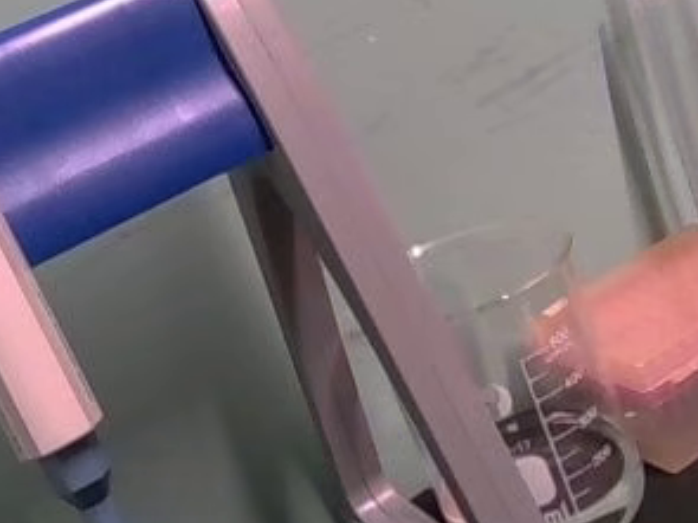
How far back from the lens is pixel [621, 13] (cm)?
Depth: 53.7 cm.
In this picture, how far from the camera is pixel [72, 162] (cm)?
The depth is 24.7 cm.
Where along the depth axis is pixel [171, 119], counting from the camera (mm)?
That's 261 mm.
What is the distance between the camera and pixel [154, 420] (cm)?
44.4 cm from the camera.
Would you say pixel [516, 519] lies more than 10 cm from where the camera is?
Yes
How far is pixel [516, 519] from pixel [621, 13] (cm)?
Looks like 32.5 cm.
